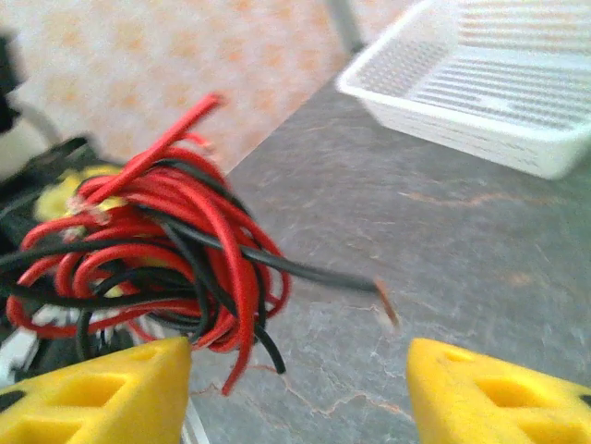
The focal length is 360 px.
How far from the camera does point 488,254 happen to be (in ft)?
1.271

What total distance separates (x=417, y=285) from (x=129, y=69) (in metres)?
0.597

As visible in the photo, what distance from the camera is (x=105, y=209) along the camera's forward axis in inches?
3.96

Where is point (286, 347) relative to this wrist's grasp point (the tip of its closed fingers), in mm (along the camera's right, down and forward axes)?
(-16, 119, 341)

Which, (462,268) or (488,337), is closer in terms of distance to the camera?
(488,337)

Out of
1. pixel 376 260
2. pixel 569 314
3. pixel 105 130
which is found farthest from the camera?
pixel 105 130

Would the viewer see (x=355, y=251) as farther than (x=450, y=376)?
Yes

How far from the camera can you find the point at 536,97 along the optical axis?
0.476m

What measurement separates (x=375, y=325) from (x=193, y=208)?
0.343 m

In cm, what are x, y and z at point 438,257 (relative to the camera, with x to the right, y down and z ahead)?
(15.9, 4.4, 41.3)

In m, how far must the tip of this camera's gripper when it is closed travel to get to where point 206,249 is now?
0.040

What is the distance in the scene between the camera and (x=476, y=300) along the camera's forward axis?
36.6 centimetres

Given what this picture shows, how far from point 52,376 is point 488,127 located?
389 millimetres

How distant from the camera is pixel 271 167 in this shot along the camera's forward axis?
26.75 inches

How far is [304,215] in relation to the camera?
558mm

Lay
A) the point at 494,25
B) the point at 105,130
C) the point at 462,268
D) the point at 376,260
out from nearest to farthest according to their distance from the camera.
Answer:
1. the point at 462,268
2. the point at 376,260
3. the point at 494,25
4. the point at 105,130

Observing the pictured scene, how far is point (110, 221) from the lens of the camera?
103 millimetres

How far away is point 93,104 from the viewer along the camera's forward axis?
62.7cm

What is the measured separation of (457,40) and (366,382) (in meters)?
0.555

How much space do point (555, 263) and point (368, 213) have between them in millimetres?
222

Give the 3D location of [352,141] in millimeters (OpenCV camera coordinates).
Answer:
(90, -132, 614)

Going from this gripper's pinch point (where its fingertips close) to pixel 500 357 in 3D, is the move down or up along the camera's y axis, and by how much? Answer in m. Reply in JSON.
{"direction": "down", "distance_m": 0.091}

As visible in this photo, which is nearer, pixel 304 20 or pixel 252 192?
pixel 252 192

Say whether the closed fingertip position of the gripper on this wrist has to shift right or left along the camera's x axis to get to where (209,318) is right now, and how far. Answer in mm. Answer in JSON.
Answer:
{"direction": "left", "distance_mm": 29}

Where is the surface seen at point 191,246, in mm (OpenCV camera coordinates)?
(-31, 8, 103)

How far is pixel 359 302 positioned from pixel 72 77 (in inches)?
22.99

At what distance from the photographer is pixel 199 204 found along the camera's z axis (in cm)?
9.6
